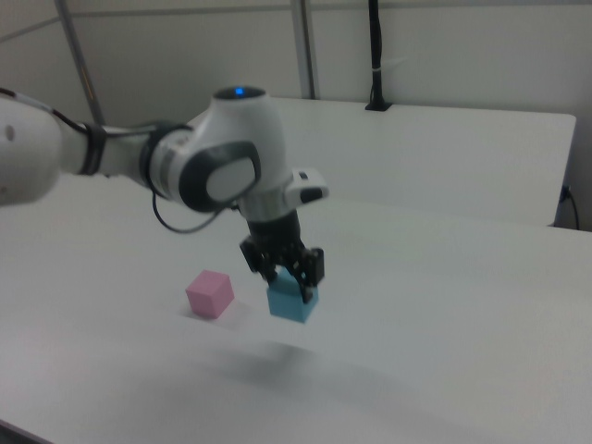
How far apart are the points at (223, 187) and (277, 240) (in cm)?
15.1
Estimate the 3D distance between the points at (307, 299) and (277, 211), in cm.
17.6
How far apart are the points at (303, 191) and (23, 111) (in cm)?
36.7
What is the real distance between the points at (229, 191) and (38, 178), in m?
0.224
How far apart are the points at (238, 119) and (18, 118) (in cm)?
25.2
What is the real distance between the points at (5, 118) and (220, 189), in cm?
24.7
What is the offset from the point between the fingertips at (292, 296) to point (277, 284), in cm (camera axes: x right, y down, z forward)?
-2.6, -1.8, 0.9
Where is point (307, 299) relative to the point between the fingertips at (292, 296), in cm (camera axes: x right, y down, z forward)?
2.3, 0.0, -3.1
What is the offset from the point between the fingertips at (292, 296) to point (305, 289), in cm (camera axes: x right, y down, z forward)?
2.0, -1.7, -4.0
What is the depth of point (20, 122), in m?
0.520
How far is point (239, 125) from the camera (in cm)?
68.9
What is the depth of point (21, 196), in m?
0.536
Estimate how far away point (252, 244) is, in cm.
87.5
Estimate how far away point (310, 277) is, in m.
0.834
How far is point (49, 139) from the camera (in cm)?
54.2
